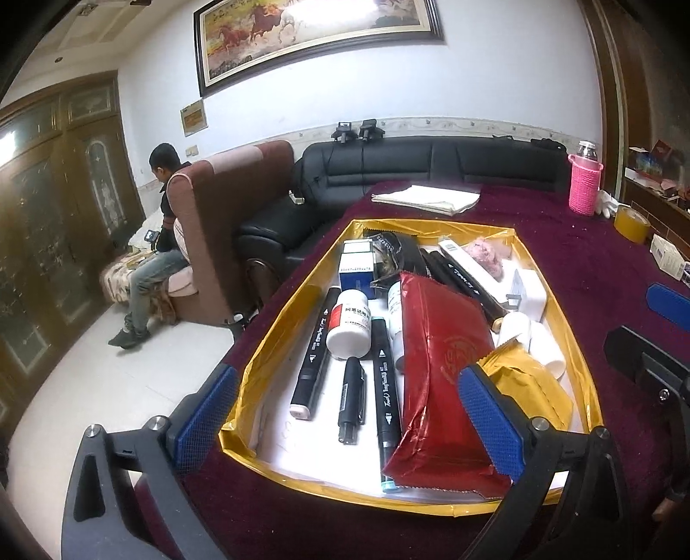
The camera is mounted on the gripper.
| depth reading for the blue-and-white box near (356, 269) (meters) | 0.26 |
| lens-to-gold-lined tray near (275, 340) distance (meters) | 0.19 |
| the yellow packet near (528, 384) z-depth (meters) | 0.11 |
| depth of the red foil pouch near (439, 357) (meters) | 0.14 |
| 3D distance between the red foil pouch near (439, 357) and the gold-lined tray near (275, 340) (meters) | 0.11 |
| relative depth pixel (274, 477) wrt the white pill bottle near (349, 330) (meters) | -0.09 |
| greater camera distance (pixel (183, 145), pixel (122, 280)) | pixel (183, 145) |
